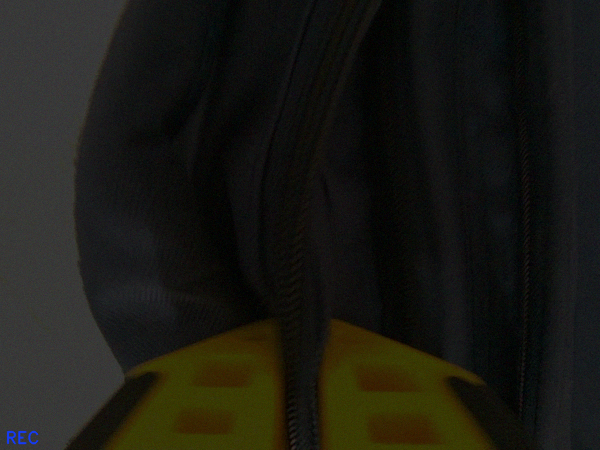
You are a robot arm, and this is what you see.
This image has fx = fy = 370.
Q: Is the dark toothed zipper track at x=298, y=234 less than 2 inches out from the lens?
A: no
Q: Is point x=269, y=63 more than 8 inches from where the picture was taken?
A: no
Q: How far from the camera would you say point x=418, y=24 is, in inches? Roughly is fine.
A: 5 inches
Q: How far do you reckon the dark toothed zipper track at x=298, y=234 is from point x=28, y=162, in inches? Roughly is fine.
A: 3 inches
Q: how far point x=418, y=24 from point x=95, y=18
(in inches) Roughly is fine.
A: 4 inches
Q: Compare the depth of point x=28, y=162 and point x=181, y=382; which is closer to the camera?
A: point x=181, y=382
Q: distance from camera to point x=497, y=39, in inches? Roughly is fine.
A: 5 inches
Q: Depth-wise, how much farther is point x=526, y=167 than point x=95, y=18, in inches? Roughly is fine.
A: 1 inch
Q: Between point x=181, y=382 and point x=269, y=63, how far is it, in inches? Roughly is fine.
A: 3 inches
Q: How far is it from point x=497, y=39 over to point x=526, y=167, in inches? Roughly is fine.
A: 2 inches
